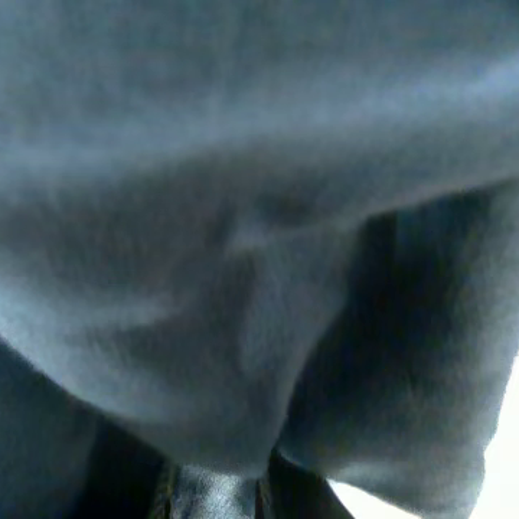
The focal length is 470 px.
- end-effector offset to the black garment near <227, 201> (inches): 0.2 right, 1.8 up, 0.3 forward
